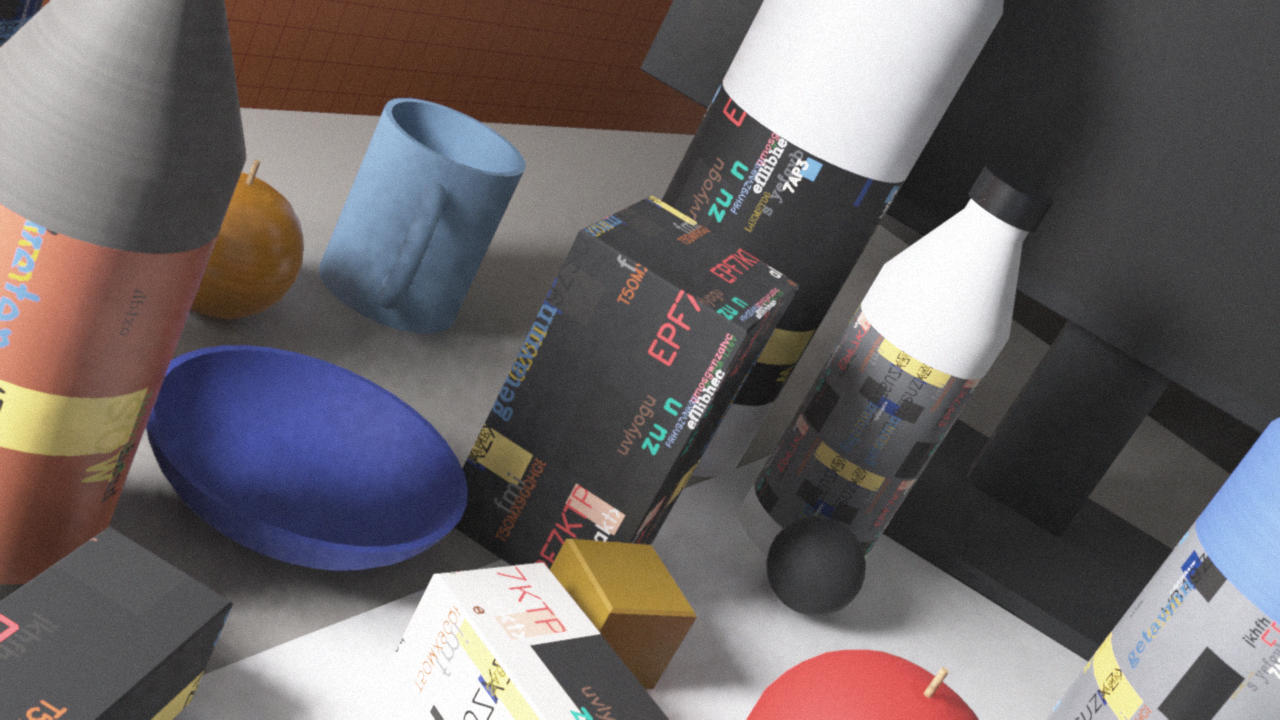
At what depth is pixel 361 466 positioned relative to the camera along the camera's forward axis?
0.534m

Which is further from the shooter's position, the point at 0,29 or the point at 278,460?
the point at 278,460

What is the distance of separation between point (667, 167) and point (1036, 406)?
37.4 cm

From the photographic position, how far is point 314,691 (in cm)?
43.5

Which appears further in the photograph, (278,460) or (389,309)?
(389,309)

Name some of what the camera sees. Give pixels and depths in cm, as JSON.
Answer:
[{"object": "mug", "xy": [428, 199], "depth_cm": 60.0}, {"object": "ball", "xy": [816, 566], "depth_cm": 57.5}]

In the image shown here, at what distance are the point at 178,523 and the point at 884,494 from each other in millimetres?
283

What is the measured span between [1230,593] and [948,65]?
251mm

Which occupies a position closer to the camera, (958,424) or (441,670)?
(441,670)

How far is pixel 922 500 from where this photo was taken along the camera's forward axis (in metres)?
0.722

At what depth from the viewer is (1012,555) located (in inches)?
28.14

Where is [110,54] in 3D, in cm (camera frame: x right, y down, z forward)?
(-12.1, -7.0, 33.8)

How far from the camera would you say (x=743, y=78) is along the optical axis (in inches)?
23.67

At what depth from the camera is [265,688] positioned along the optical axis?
0.427m

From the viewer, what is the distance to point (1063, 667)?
2.173 feet

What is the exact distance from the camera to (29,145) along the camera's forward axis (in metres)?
0.338

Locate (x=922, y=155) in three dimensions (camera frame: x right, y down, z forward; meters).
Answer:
(0.137, -0.099, 0.719)

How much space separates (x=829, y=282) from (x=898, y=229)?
54.0 cm
